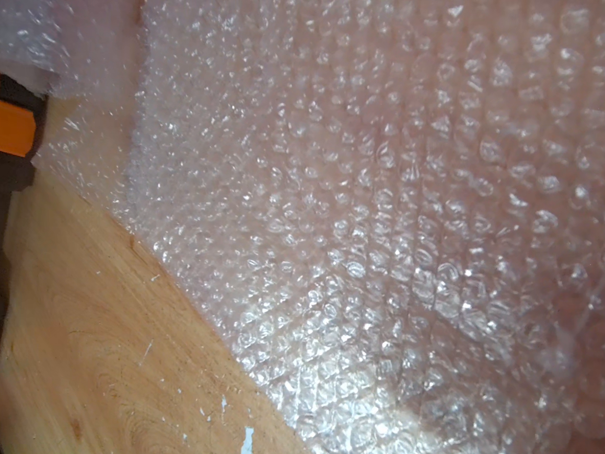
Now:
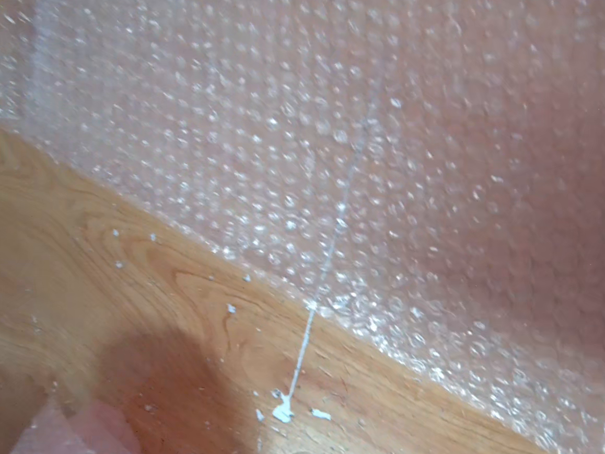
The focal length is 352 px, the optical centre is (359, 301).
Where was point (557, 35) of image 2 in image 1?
out of view
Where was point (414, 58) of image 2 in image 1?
out of view
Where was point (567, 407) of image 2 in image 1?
out of view
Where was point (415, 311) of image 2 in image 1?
out of view
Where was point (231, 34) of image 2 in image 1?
out of view
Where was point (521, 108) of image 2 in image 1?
out of view
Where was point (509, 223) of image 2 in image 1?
out of view
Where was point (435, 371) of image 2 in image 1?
out of view
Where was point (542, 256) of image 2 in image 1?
out of view
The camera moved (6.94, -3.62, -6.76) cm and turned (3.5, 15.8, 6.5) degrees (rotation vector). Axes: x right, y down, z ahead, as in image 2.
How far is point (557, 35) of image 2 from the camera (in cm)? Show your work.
Same point in image 1: out of view, so can't triangulate
Estimated depth: about 15.1 cm
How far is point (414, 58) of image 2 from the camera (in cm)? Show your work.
Same point in image 1: out of view, so can't triangulate
Estimated depth: about 16.6 cm
